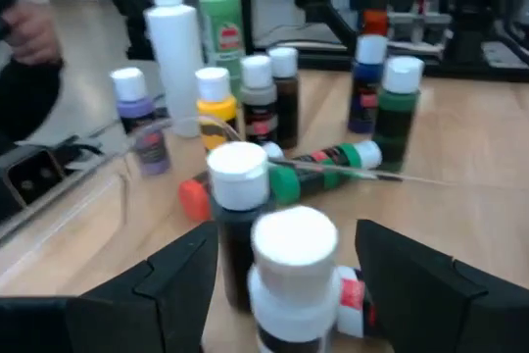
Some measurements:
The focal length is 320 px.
> When listing objects in order starting from the image's left edge, does the white cap at (405,67) come before or after the gripper?
Options: after | before
after
> If I tell the robot to shift its gripper leftward in the camera frame, will that help it reach the purple bottle at (134,106)?
Options: yes | no
yes
> Would 'it's to the right of the purple bottle at (134,106)' be a correct hint for locating the green bottle at (224,44) in this photo?
Options: no | yes
yes
> After turning the picture upside down, would the green bottle at (224,44) end up nearer the bottom edge than the purple bottle at (134,106)?
Options: no | yes
yes
> To put a marker next to the green bottle at (224,44) on the side farthest from the white cap at (405,67), should it go on the left or right of the green bottle at (224,44) in the photo?
Options: left | right
left
> Suppose we store range-from-camera for the green bottle at (224,44) and the white cap at (405,67). Which gets the minimum of the two ranges, the green bottle at (224,44) or the white cap at (405,67)?
Options: the green bottle | the white cap
the white cap
